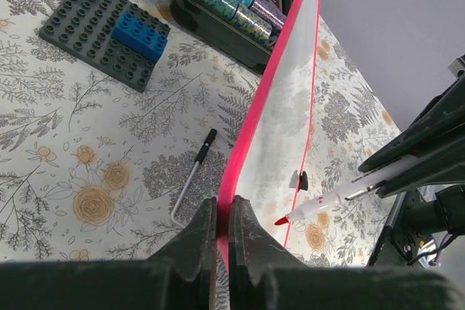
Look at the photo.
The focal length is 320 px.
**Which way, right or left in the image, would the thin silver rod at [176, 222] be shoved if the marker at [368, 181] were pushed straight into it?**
left

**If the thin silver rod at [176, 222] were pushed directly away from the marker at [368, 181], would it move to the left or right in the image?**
left

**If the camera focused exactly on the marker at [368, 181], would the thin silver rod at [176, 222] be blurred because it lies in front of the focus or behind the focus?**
behind the focus

